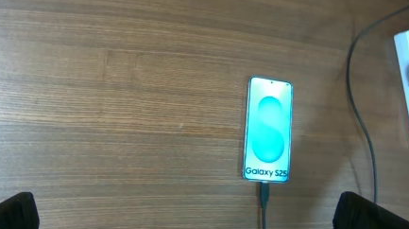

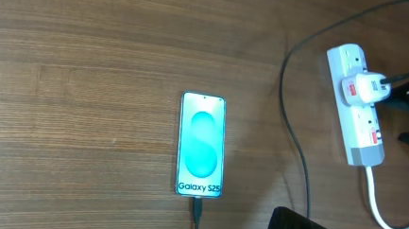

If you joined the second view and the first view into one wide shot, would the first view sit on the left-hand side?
Yes.

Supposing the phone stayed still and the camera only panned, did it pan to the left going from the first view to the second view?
No.

